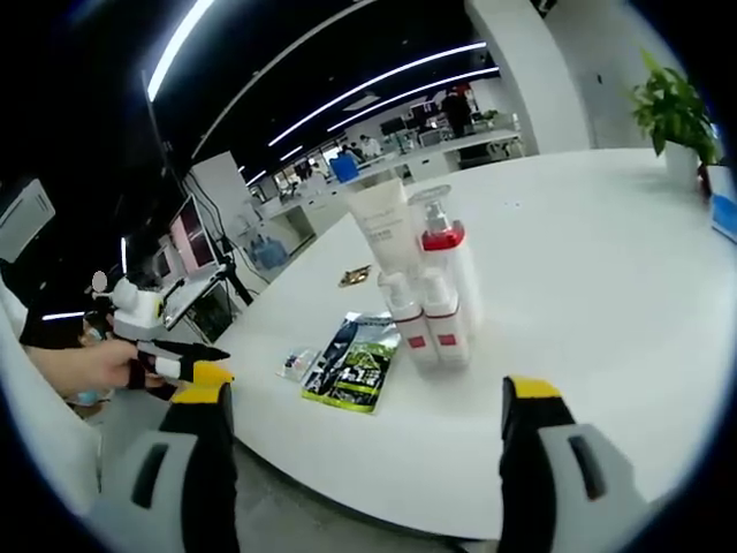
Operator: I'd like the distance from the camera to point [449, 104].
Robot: About 297.1cm
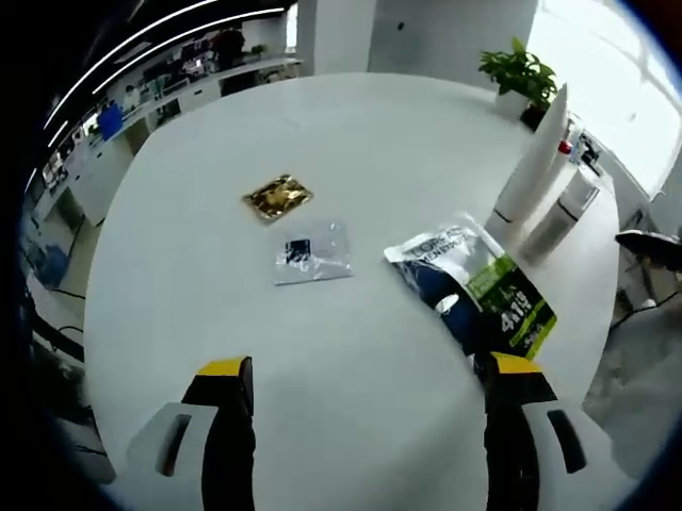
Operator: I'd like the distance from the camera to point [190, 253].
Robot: About 18.0cm
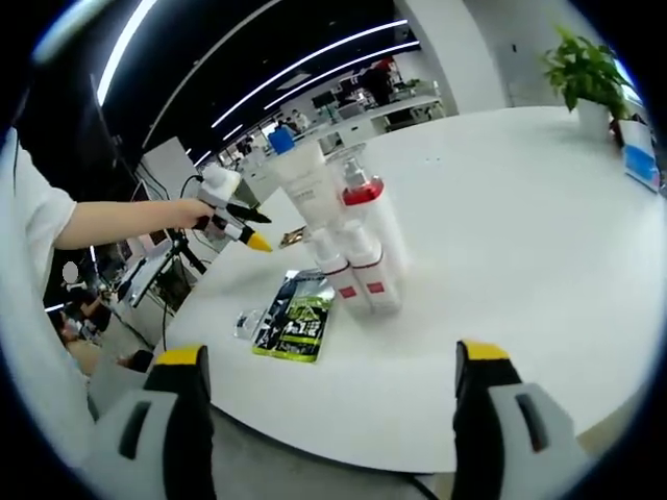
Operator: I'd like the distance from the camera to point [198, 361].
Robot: About 7.6cm
